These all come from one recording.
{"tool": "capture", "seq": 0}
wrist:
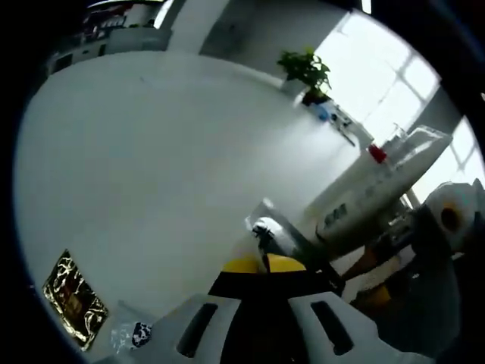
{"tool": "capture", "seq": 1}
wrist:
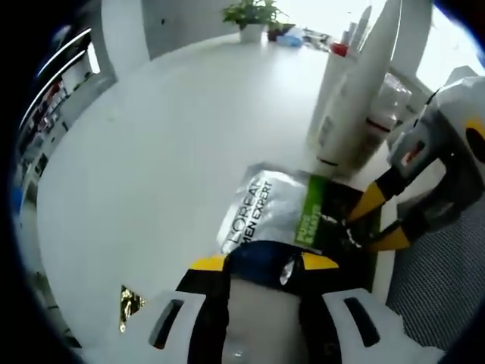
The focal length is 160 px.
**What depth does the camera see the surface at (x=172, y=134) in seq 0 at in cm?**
I'd say 18.5 centimeters.

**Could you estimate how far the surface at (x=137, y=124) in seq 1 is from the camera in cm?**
Estimated at 22.2 centimeters.

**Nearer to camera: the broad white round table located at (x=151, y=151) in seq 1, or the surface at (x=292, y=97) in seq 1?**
The broad white round table located at (x=151, y=151) in seq 1, I think.

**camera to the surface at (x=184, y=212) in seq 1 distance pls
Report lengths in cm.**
I'd say 14.3 centimeters.

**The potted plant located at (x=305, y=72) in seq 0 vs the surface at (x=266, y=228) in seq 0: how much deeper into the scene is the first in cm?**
Approximately 60.1 centimeters.

